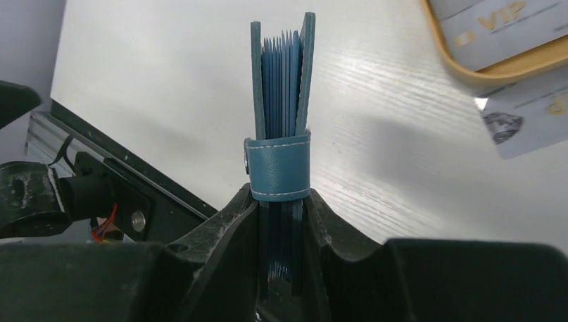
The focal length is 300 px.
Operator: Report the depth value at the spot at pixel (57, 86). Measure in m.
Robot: 0.545 metres
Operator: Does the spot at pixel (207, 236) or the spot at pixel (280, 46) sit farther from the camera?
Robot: the spot at pixel (280, 46)
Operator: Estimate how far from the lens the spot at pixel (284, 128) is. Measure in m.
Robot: 0.110 metres
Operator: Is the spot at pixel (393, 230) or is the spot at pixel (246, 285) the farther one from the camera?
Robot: the spot at pixel (393, 230)
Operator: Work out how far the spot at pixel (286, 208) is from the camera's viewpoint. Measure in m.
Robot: 0.113 metres
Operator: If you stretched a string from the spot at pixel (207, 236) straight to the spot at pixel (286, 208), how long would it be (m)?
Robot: 0.036 metres
